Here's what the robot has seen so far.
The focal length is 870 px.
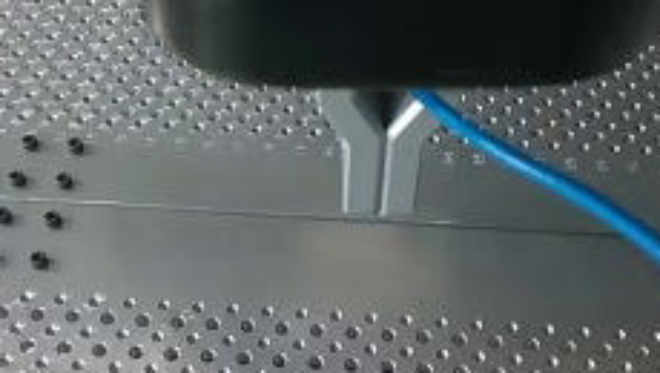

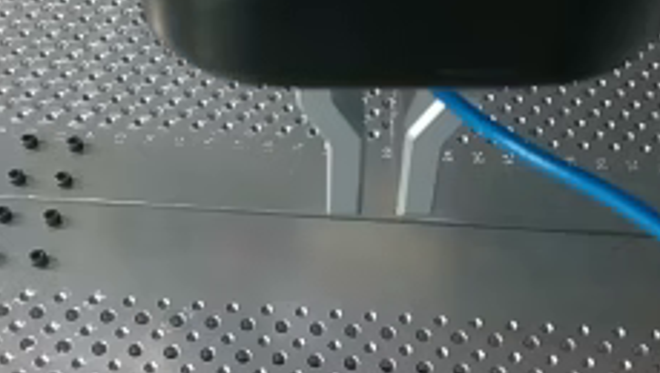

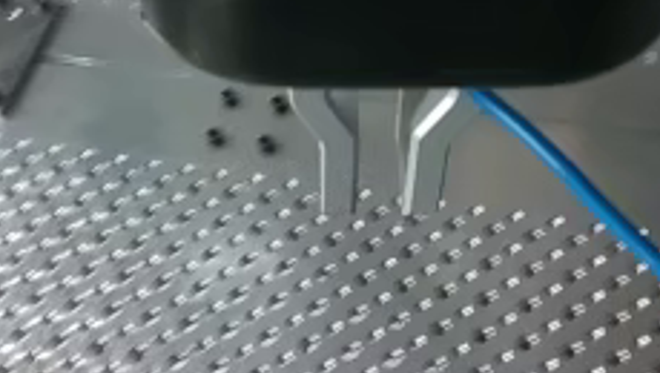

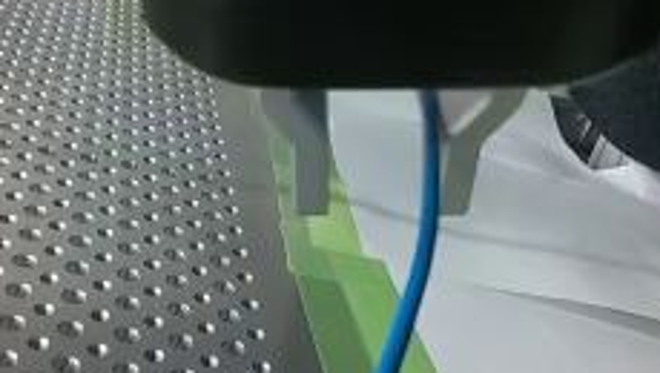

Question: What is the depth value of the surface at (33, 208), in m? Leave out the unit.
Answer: 0.378

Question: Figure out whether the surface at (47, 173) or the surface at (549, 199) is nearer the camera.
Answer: surface at (47, 173)

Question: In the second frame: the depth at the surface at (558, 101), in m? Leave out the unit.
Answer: 0.610

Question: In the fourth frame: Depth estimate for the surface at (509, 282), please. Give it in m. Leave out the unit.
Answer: 0.458

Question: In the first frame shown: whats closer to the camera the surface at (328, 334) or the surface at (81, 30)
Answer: surface at (328, 334)

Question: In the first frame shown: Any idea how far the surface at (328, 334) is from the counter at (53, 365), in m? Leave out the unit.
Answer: 0.152

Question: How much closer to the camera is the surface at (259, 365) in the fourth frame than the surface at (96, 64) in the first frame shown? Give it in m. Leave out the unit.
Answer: 0.294

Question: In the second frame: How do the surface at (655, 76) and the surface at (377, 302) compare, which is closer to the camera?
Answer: surface at (377, 302)

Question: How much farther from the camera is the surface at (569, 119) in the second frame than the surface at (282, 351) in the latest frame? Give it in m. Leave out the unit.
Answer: 0.263

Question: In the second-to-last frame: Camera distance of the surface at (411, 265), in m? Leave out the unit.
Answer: 0.437

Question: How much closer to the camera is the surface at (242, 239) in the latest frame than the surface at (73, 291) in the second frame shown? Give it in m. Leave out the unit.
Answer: 0.099

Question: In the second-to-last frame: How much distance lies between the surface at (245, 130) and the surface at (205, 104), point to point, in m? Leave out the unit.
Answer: 0.032

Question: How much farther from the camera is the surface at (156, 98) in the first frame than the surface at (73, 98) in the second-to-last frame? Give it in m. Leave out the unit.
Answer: 0.089

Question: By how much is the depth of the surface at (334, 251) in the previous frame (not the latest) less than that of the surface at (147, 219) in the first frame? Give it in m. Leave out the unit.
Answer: 0.095

